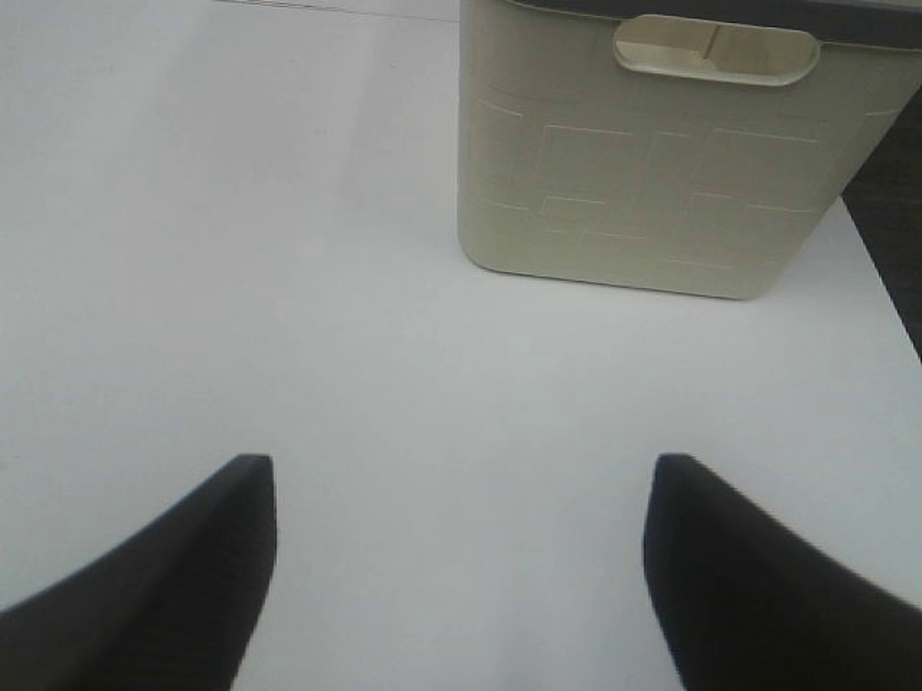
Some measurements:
* **sideways alignment to the beige bin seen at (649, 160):** Right by 10.3cm
* **gripper-frame up/down to the beige bin:** Up by 1.6cm
* **end effector advance needed to reach the beige bin:** 27.8cm
